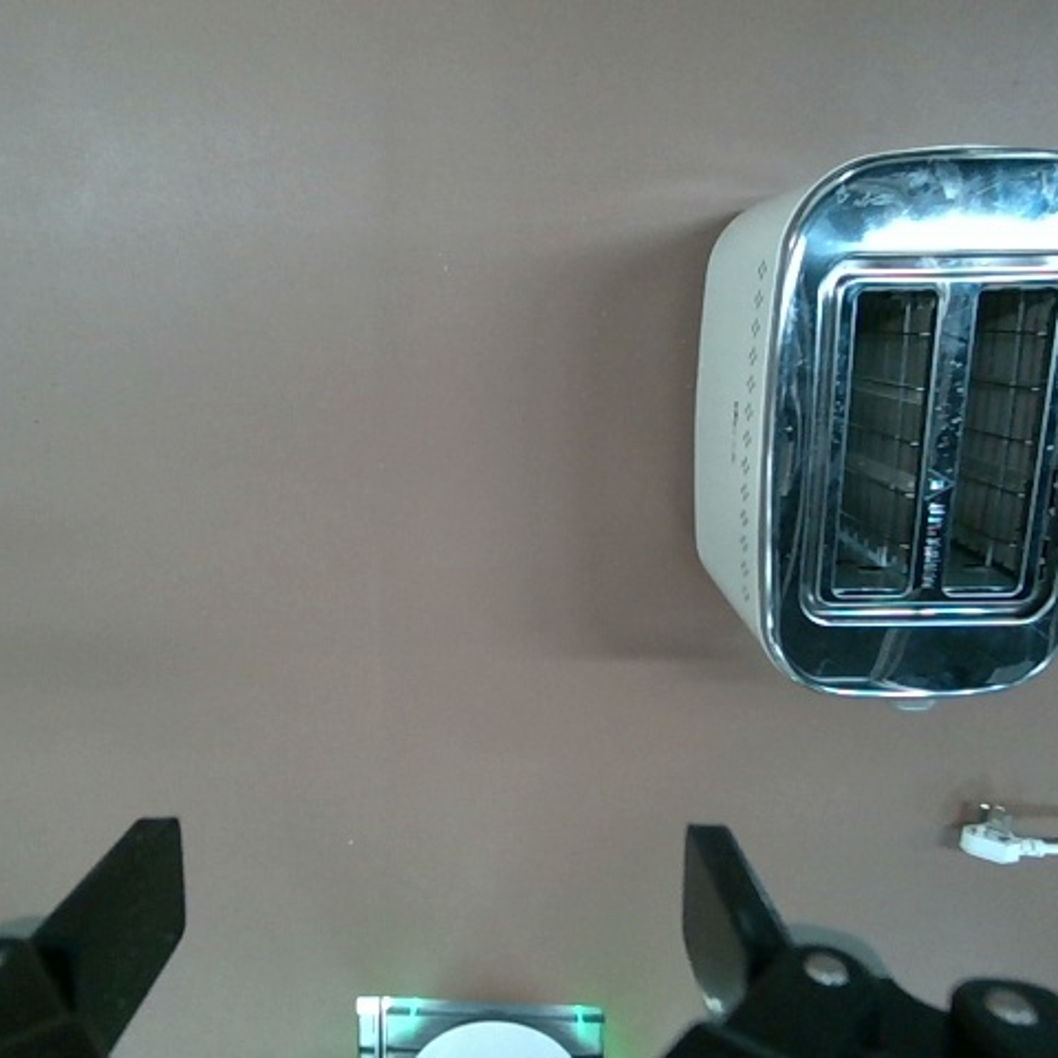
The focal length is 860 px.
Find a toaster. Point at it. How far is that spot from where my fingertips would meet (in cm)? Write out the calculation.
Where the fingertips would meet: pixel (441, 843), depth ≈ 16.4 cm
Toaster: pixel (915, 314), depth ≈ 38.9 cm
Forward = object depth - fingertip depth = 38.9 - 16.4 = 22.5 cm
Right of the fingertips ≈ 20.3 cm
Down from the fingertips ≈ -16.0 cm
Distance = sqrt(forward^2 + right^2 + down^2) = sqrt(22.5^2 + 20.3^2 + (-16.0)^2) = 34.3 cm
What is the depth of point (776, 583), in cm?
40.0
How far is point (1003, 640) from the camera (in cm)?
40.0
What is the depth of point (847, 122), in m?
0.515
